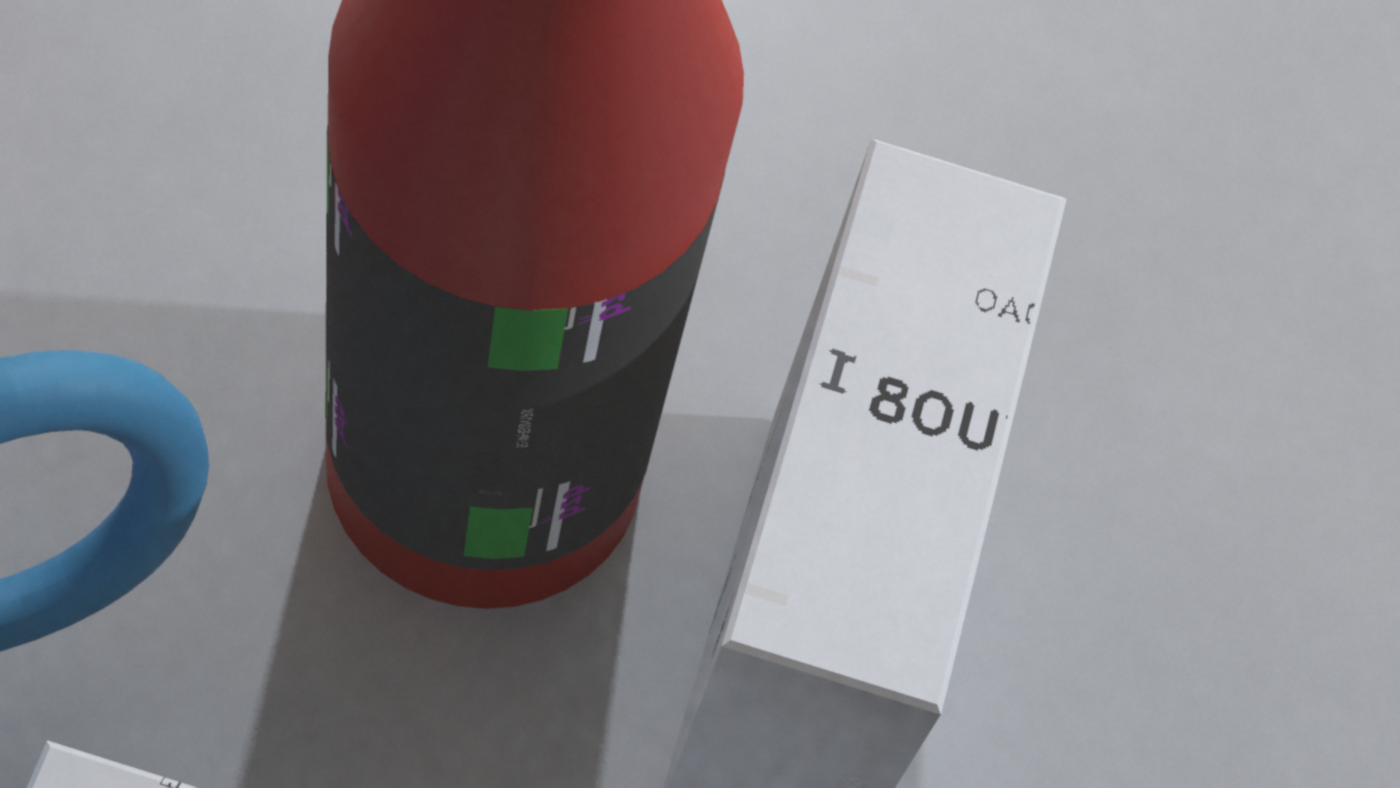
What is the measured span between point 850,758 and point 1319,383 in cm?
14.6

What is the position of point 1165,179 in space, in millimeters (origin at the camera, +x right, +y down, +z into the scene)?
(82, -38, 440)

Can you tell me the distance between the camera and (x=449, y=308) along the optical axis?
12.03 inches

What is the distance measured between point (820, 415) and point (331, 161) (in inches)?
2.69

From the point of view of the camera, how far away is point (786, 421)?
0.319 metres

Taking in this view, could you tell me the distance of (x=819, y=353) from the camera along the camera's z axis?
0.317m

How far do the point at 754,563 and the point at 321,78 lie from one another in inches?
6.33

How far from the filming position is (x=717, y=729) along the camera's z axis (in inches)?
12.61

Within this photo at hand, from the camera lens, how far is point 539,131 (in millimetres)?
279

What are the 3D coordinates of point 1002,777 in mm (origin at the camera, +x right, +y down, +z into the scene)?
(46, 59, 383)

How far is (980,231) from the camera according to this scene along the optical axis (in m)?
0.329

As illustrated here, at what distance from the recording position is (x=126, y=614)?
14.83 inches

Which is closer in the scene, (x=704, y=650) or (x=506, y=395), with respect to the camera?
(x=506, y=395)

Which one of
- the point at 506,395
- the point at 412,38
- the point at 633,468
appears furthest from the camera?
the point at 633,468

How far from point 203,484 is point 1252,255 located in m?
0.195

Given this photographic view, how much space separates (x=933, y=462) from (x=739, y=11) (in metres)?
0.154

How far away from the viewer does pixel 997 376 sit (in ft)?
1.047

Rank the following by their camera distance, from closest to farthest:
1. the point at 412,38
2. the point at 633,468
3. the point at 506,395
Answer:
the point at 412,38
the point at 506,395
the point at 633,468

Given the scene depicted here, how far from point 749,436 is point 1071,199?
7.6 cm

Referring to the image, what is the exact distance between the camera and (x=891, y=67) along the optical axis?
1.454 feet

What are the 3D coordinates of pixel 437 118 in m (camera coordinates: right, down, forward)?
(-0.030, -0.031, 0.281)

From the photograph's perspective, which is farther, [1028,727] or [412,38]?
[1028,727]

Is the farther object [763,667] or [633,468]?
[633,468]
